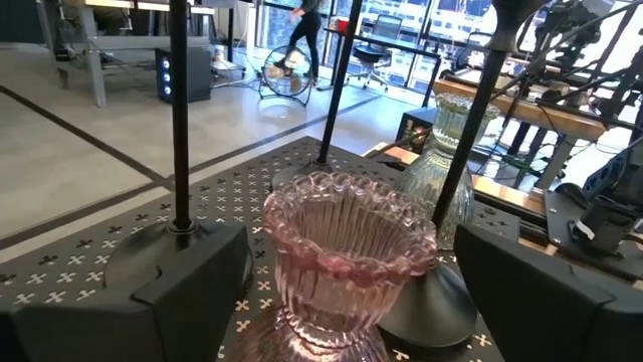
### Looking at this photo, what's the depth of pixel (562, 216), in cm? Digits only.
54.3

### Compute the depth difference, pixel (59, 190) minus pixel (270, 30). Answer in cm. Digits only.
-293.9

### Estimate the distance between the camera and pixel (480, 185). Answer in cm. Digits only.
65.9

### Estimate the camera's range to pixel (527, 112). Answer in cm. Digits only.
149.8

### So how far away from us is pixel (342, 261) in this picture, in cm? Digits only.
7.5

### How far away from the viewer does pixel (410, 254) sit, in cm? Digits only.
8.5

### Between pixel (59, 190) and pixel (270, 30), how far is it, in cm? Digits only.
375.9

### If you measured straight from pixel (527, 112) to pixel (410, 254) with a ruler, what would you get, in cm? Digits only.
172.5

